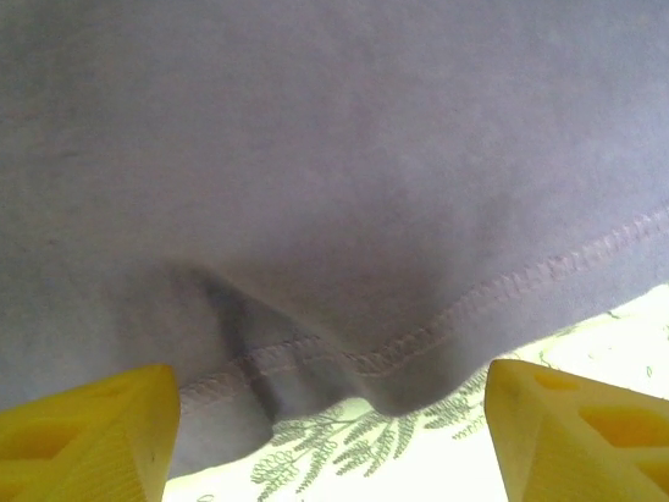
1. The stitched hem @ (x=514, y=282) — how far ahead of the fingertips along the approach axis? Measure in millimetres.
Roughly 31 millimetres.
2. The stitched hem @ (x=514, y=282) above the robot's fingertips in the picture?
Yes.
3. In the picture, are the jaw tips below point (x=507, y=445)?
No.
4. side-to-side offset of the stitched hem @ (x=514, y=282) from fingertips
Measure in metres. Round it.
Right: 0.05 metres.
